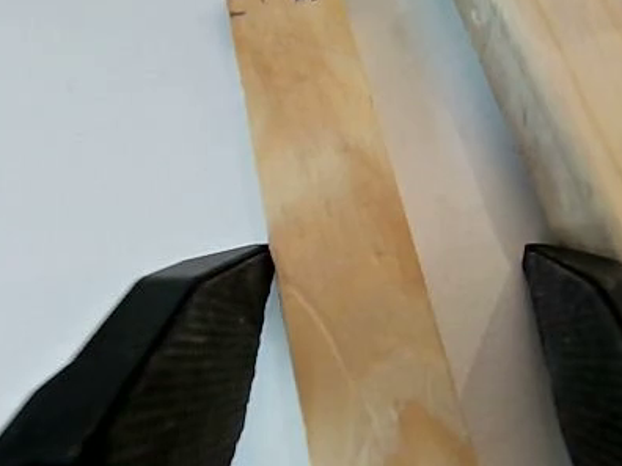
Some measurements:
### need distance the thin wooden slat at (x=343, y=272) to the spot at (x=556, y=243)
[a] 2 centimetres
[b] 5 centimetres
[b]

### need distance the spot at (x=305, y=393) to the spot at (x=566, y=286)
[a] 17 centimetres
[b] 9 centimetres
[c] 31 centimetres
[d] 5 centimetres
[d]

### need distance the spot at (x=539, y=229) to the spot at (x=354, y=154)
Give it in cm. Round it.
4 centimetres.

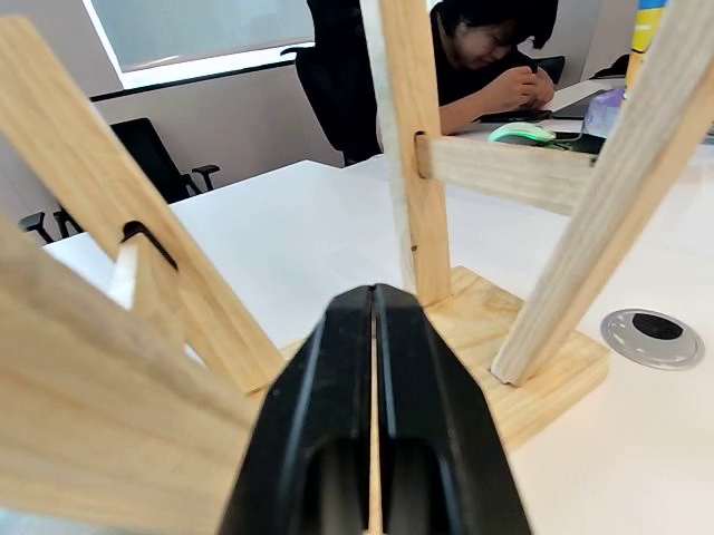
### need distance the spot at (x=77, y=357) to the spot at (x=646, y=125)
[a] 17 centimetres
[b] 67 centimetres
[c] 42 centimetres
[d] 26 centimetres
[a]

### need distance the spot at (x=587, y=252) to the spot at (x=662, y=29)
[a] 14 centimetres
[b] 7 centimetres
[b]

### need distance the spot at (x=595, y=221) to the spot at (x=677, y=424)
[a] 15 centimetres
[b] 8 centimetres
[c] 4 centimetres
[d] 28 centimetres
[a]

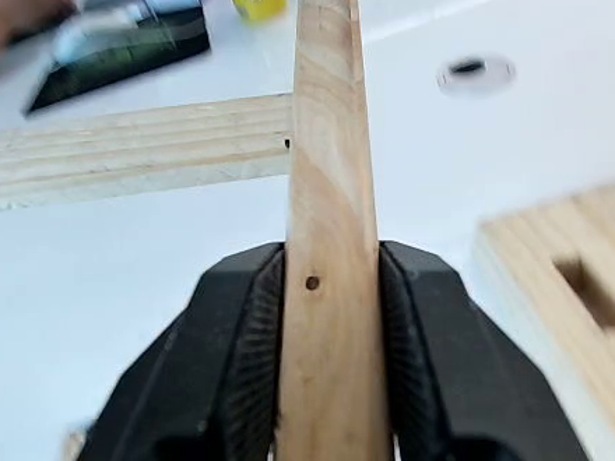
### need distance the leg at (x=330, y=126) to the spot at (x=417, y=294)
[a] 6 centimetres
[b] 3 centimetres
[a]

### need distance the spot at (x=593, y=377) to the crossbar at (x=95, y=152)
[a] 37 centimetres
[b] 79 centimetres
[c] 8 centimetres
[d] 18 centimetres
[d]

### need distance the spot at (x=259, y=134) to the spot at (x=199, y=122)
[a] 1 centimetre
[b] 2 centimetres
[b]

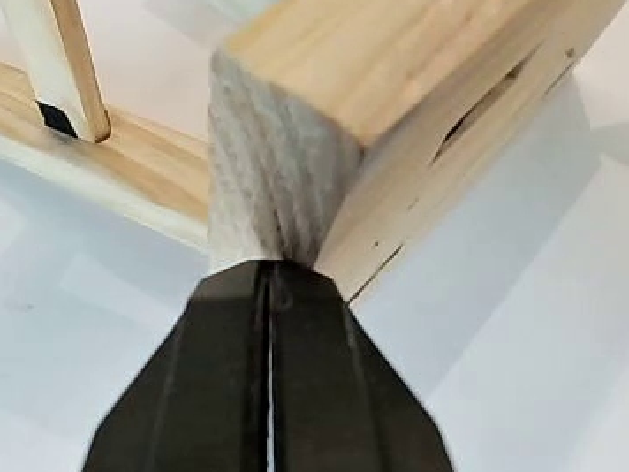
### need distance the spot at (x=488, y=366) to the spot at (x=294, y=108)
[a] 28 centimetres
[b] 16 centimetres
[b]

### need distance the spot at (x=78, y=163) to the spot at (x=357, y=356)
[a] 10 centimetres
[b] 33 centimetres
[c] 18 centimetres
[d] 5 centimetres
[c]

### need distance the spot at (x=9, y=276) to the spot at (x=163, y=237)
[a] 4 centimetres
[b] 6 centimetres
[b]

